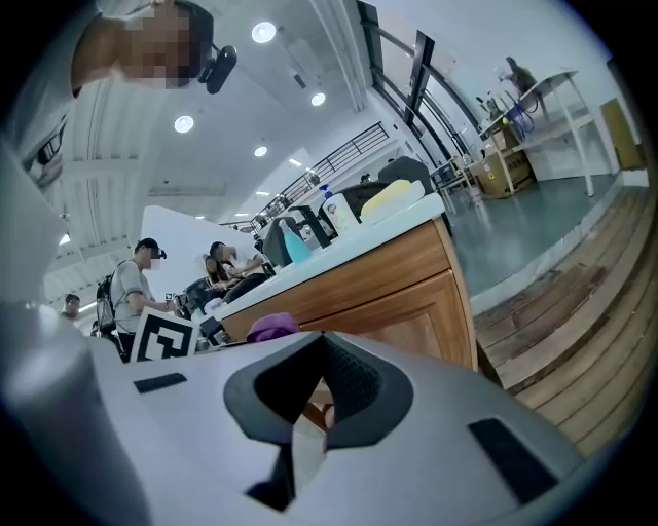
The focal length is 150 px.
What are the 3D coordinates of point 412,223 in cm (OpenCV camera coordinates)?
(10.5, -4.1, 17.2)

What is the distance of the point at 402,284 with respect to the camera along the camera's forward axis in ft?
0.670

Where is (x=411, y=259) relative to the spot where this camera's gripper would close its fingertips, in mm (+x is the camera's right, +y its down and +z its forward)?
(121, -50, 85)

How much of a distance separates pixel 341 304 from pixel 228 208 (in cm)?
831.3

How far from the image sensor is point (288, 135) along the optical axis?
4.928 metres

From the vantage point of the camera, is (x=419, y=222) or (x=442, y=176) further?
(x=442, y=176)

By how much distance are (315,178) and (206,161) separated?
4164mm

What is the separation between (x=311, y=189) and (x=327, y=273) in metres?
6.437

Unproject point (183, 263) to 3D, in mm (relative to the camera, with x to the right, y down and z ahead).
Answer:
(-3337, 144, 2863)

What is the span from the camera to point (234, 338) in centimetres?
39.5

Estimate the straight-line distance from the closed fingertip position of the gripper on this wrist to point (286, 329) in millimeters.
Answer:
129

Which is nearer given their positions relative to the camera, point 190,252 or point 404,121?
point 190,252

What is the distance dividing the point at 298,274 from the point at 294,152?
6982 mm

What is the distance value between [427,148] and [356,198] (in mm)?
4999

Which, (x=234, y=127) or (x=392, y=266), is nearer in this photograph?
(x=392, y=266)

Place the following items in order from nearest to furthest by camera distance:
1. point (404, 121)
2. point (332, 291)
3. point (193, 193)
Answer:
point (332, 291) < point (404, 121) < point (193, 193)

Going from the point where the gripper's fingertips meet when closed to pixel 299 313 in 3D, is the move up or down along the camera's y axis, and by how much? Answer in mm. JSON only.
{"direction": "down", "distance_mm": 53}

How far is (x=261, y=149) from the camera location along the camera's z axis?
4.884 meters

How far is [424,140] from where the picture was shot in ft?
11.229

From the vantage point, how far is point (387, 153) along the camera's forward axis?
489.8cm

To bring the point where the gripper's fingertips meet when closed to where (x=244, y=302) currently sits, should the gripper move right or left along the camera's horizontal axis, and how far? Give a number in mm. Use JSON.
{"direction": "left", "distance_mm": 183}

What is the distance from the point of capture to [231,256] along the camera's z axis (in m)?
1.655

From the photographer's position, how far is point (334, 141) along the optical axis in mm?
5307

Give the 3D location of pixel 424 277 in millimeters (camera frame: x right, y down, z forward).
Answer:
(134, 28, 192)

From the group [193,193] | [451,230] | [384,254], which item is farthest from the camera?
[193,193]

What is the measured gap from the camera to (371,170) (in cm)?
530.3

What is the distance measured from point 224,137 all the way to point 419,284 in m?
6.336
